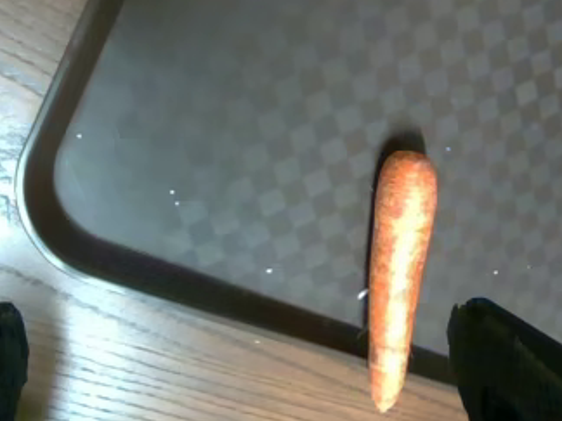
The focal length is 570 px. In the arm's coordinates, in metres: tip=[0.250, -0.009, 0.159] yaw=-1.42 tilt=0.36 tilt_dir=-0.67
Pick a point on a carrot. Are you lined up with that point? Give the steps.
Carrot: at (406, 175)
Going straight down, the gripper lands at: (139, 127)
Gap right in the picture ≈ 0.128 m
Gap up in the picture ≈ -0.028 m
Picture right, in the arm's axes = (cos(yaw), sin(yaw)) = (cos(-1.42), sin(-1.42)) = (0.150, -0.989)
Picture up, in the arm's axes = (-sin(yaw), cos(yaw)) = (0.989, 0.150)
Move = gap right * picture right + gap up * picture up = 0.128 * (0.150, -0.989) + (-0.028) * (0.989, 0.150) = (-0.008, -0.131) m
Goal = tip + move = (0.250, -0.009) + (-0.008, -0.131) = (0.242, -0.140) m
Length of the move = sqrt((-0.008)^2 + (-0.131)^2) = 0.131 m
Lined up (within 0.02 m)? 0.131 >= 0.02, so no
